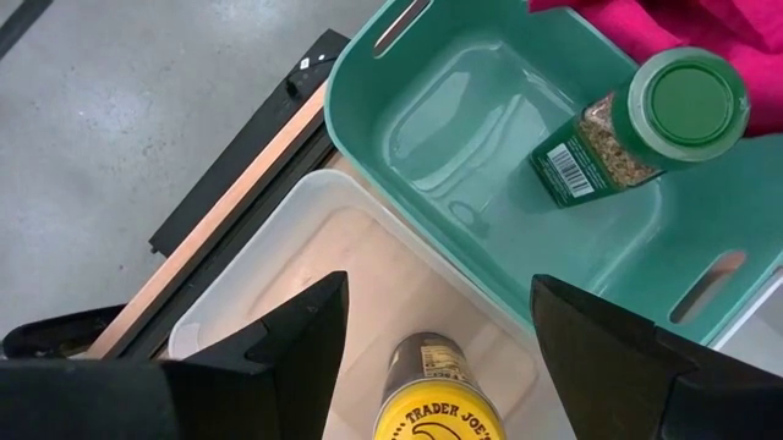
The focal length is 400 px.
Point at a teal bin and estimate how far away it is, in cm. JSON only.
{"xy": [466, 73], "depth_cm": 25.7}
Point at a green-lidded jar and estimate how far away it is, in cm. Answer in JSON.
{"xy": [667, 122], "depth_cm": 14.5}
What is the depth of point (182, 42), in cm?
114.0
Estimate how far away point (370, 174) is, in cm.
18.1
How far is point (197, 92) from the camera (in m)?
1.129
